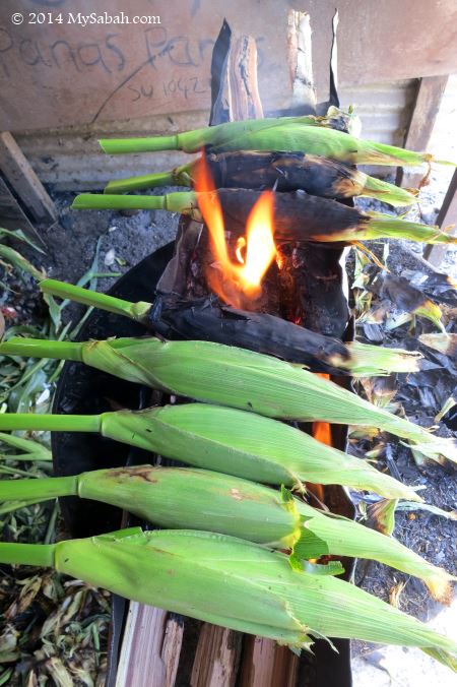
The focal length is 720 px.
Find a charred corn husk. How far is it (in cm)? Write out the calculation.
Pixel: (259, 337)
Edge pixels: (40, 286), (417, 368)
Size in pixels = sqrt((417 - 40)^2 + (368 - 286)^2) = 386 px
True size: about 35.9 cm
Distance = focal length * true size / size in pixels = 720 * 35.9 / 386 = 67.0 cm
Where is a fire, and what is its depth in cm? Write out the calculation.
Pixel: (246, 247)
Edge pixels: (203, 155), (250, 300)
Size in pixels = sqrt((250 - 203)^2 + (300 - 155)^2) = 152 px
True size: about 15.9 cm
Distance = focal length * true size / size in pixels = 720 * 15.9 / 152 = 75.3 cm
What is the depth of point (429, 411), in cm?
100.6
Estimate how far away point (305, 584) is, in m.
0.559
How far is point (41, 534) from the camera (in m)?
1.017
